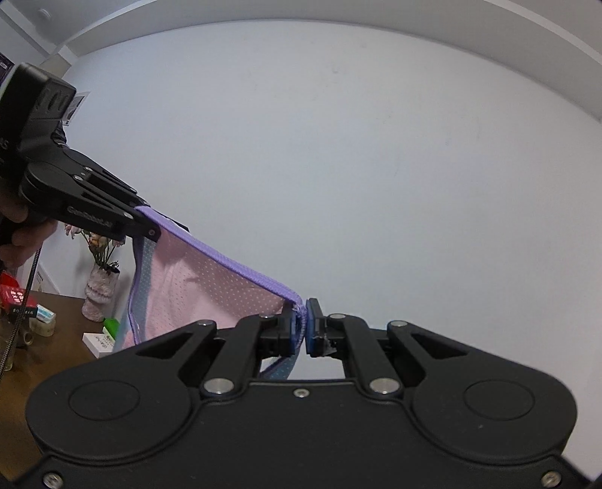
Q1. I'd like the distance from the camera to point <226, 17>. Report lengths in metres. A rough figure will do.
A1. Approximately 1.40 metres.

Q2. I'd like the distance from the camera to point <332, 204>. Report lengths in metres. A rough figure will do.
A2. Approximately 0.94 metres.

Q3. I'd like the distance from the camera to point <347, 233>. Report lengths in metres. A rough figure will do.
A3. Approximately 0.90 metres.

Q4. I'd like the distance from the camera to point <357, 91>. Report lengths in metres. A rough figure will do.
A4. Approximately 1.07 metres.

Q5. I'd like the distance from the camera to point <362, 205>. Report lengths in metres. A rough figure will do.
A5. Approximately 0.92 metres.

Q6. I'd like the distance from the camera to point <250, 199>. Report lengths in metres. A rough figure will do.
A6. Approximately 1.01 metres.

